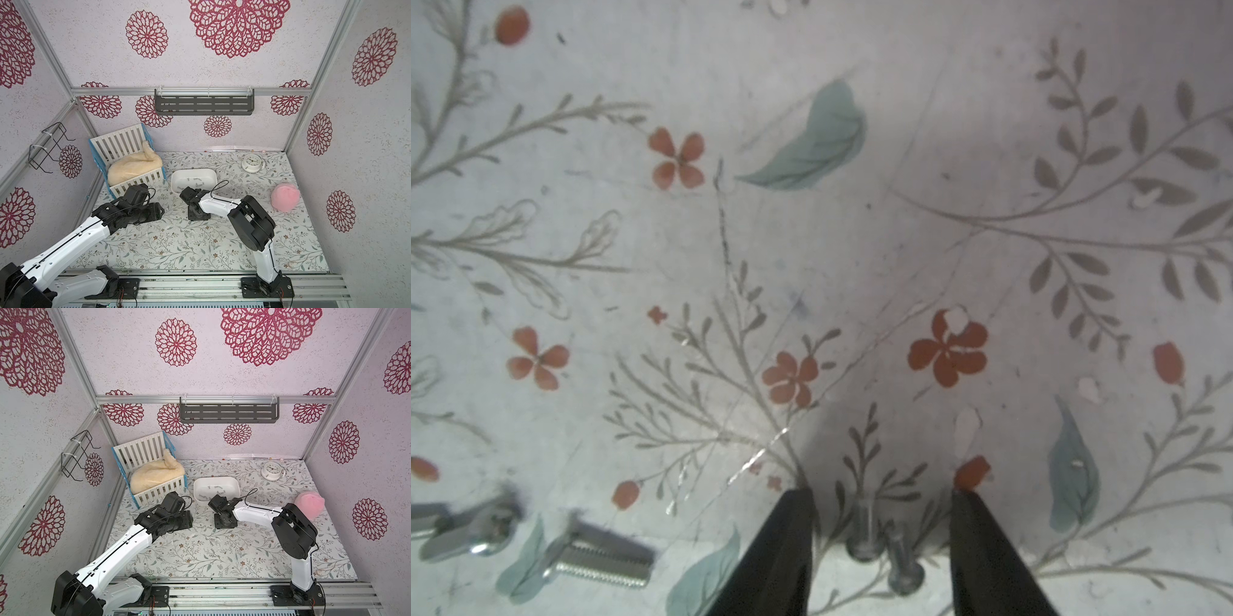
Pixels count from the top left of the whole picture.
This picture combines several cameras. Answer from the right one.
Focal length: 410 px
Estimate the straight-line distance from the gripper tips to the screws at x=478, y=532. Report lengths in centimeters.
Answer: 9.4 centimeters
